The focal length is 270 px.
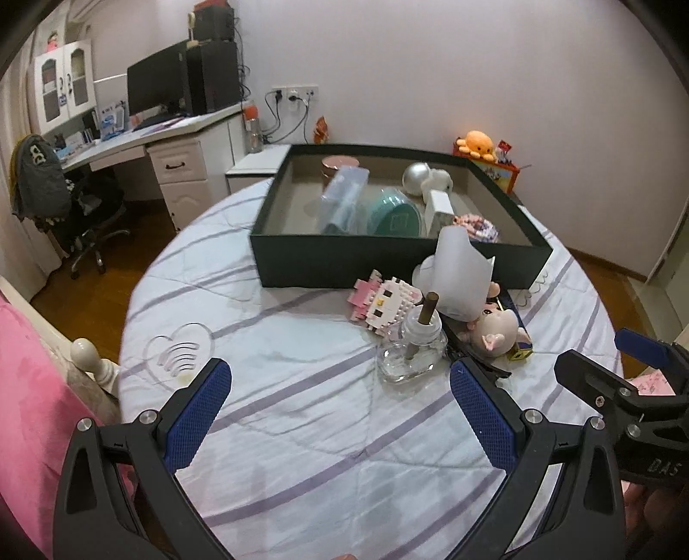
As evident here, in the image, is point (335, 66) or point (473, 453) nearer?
point (473, 453)

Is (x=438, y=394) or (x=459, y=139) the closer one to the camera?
(x=438, y=394)

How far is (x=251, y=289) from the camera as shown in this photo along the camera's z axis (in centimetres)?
22.2

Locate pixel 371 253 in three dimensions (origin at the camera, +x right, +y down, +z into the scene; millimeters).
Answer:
(25, -23, 199)

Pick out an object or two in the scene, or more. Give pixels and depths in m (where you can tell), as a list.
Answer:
- clear rectangular case (344, 200)
- round table (301, 430): 0.143 m
- teal round container (394, 217): 0.211 m
- clear glass bottle (411, 349)
- rose-capped jar (339, 163): 0.289 m
- white box (439, 209): 0.250 m

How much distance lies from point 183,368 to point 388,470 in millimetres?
156

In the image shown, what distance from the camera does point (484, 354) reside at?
0.553 feet

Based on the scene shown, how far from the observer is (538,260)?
202mm

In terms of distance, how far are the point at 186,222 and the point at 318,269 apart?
3.997 ft

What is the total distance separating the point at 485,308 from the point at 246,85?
154.1cm

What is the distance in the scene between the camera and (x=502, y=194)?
0.901 ft

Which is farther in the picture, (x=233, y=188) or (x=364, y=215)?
(x=233, y=188)

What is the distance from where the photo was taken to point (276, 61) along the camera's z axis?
0.979m

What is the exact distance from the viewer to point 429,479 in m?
0.119

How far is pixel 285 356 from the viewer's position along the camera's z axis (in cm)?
18.0

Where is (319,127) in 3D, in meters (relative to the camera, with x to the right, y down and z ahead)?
(-0.090, -0.771, 1.148)

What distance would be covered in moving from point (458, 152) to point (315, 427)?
4.365ft

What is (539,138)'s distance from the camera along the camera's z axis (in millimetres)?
1008
